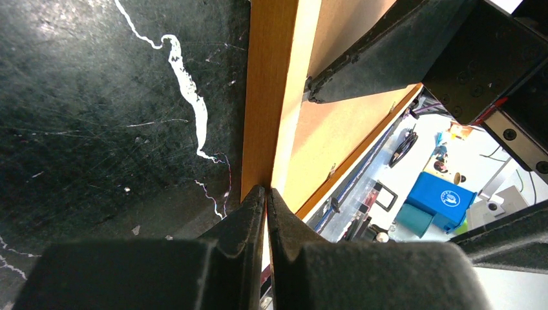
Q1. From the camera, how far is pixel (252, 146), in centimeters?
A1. It's roughly 13.6 centimeters from the lens.

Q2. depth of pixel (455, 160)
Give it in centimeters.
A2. 285.5 centimeters from the camera.

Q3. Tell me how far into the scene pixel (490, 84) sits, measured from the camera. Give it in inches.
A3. 5.4 inches.

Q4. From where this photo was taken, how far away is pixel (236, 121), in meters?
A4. Estimated at 0.127 meters.

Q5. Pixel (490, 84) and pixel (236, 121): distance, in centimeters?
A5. About 12.6 centimeters, straight-line.

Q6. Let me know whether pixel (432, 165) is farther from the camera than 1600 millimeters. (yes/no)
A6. yes

